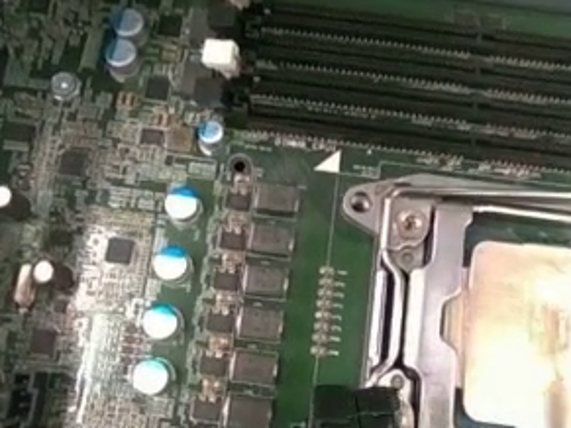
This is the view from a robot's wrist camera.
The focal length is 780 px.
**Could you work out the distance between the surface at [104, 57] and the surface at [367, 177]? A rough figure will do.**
8 centimeters

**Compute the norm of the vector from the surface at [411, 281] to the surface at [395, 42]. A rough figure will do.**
7 centimeters

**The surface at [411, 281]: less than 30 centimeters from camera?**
yes

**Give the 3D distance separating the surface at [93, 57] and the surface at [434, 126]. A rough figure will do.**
9 centimeters

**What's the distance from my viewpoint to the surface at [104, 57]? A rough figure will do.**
20 centimeters

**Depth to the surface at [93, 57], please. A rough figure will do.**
21 centimeters

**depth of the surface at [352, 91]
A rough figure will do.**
21 centimeters

